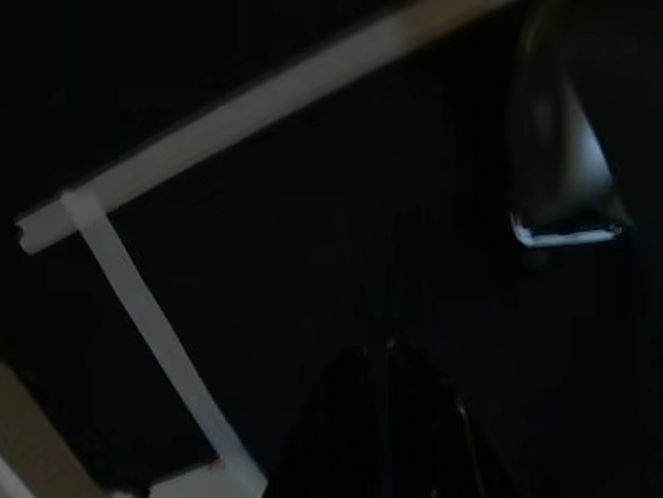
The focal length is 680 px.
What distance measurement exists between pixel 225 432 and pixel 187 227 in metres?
0.239

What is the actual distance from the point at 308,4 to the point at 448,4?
0.117 m

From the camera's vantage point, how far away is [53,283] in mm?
674

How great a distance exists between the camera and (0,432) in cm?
68.1

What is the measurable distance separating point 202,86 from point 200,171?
75 mm

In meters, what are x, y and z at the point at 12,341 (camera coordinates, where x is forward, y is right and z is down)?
(0.701, -0.335, 0.097)

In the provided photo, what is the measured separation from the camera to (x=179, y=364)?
2.305 ft

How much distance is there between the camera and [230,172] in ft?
2.057

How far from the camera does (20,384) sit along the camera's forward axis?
71.9 cm

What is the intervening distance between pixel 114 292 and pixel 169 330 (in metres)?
0.066

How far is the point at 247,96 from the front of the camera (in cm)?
60.6

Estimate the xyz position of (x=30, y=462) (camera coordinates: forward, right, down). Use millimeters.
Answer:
(702, -320, 227)

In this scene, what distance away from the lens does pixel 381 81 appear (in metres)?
0.594

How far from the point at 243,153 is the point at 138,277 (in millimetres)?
168

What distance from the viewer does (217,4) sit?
0.586m

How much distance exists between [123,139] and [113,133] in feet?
0.034

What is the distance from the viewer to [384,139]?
2.002ft

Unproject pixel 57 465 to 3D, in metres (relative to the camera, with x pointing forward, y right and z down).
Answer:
(0.729, -0.303, 0.239)
